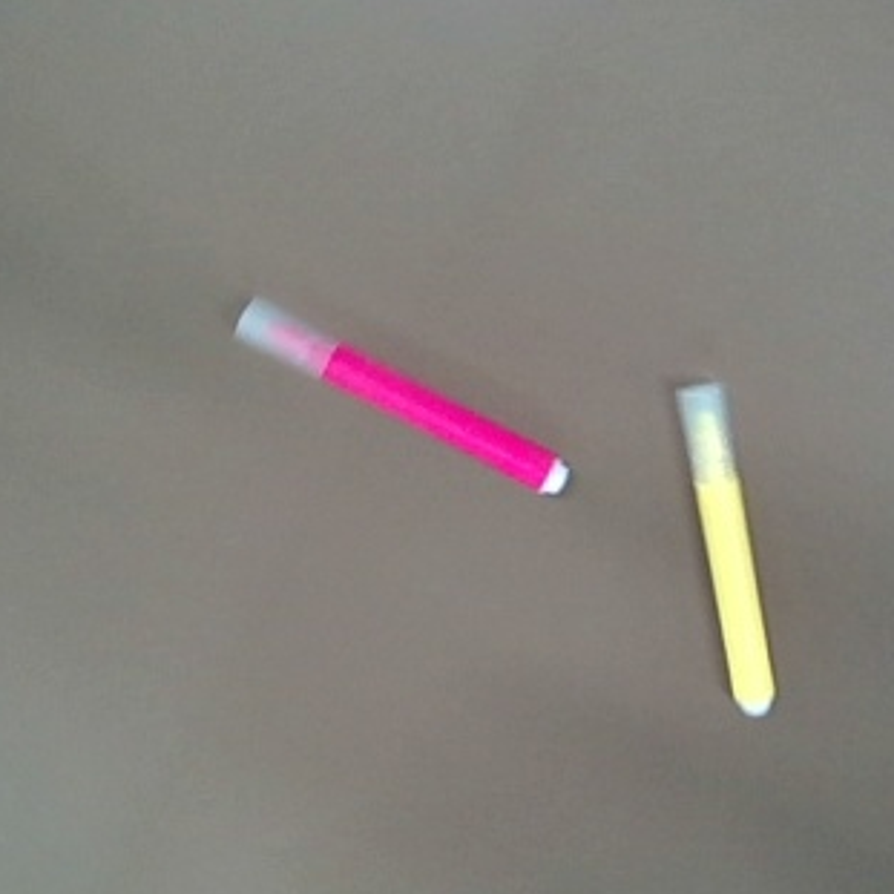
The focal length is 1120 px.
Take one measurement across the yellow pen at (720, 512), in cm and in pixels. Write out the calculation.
True size ~ 13.3 cm
Opposite edges: (699, 383), (755, 715)
Apparent size = sqrt((755 - 699)**2 + (715 - 383)**2) = 337 px
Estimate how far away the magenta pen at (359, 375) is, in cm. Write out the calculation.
True size ~ 13.4 cm
Opposite edges: (243, 316), (563, 479)
Apparent size = sqrt((563 - 243)**2 + (479 - 316)**2) = 359 px
Distance from the camera = focal length * true size / apparent size = 1120 * 13.4 / 359 = 41.8 cm
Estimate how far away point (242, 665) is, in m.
0.468
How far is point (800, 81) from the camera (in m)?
0.361
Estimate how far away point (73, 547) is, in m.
0.458
